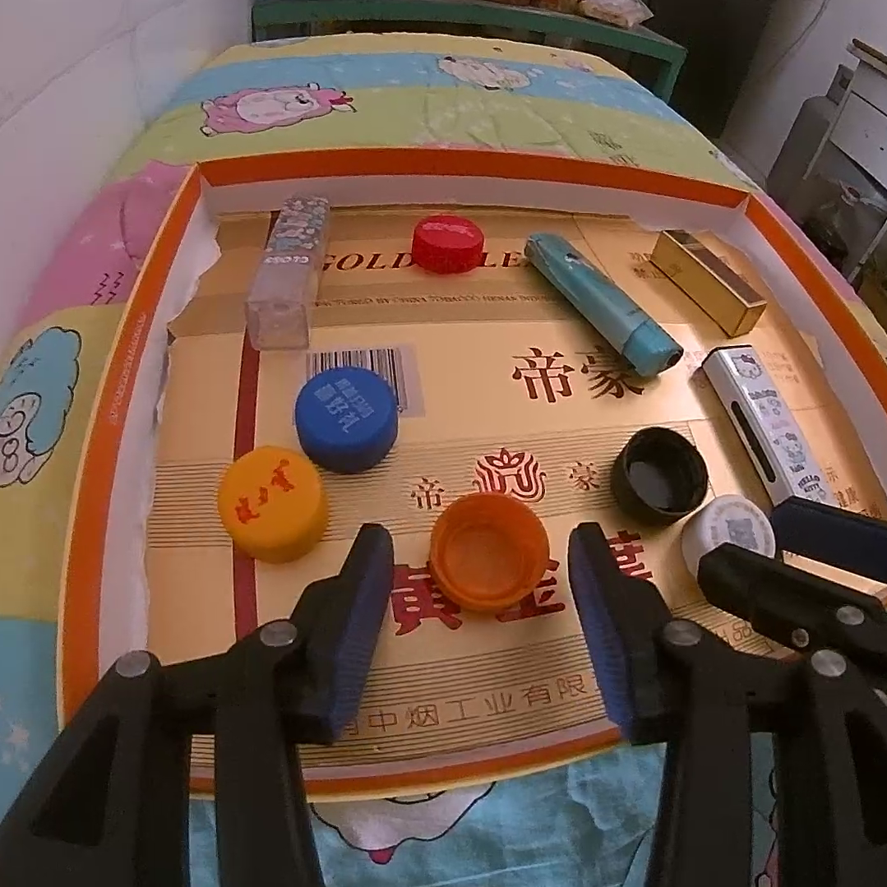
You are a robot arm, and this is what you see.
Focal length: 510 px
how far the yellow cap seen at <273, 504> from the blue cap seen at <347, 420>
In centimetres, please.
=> 3.1 centimetres
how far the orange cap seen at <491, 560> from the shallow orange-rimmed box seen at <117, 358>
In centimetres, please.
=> 12.1 centimetres
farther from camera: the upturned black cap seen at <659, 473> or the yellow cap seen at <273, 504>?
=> The upturned black cap
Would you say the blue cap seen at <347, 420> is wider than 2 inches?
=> No
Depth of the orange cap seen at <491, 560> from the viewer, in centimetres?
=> 12.7 centimetres
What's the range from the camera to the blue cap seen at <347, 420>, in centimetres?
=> 13.4 centimetres
